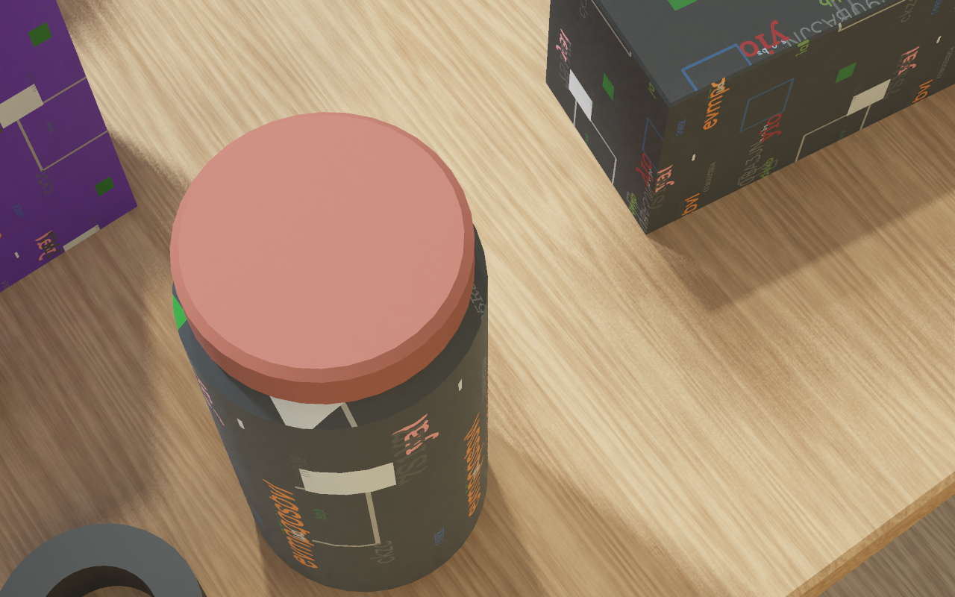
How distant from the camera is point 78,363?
0.472m

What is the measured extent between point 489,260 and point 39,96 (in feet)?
0.450

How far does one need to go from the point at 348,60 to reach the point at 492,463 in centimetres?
14.0

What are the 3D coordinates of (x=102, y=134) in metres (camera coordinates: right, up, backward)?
(-0.103, 0.045, -0.454)

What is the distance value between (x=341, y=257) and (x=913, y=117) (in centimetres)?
24.7

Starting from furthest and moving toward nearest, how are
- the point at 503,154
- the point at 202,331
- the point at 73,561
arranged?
1. the point at 503,154
2. the point at 73,561
3. the point at 202,331

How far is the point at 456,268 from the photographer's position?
12.67 inches

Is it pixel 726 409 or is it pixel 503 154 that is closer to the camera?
pixel 726 409

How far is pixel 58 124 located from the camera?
1.436 ft

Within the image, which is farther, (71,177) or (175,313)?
(71,177)

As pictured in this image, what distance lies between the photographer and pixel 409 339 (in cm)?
31.6

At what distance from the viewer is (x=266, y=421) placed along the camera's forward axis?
13.02 inches

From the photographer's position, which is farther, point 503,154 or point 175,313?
point 503,154

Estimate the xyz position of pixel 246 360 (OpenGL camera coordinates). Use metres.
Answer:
(-0.044, -0.012, -0.315)

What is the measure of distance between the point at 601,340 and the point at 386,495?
0.122 metres

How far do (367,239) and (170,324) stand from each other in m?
0.167

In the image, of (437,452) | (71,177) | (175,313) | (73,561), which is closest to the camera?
(175,313)

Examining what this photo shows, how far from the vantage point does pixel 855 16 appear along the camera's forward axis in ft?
1.429

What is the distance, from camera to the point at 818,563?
17.53 inches

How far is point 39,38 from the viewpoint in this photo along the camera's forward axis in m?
0.406

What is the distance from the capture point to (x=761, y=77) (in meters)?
0.436

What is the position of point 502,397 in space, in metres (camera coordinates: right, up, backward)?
(0.007, -0.028, -0.466)

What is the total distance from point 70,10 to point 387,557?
0.219m
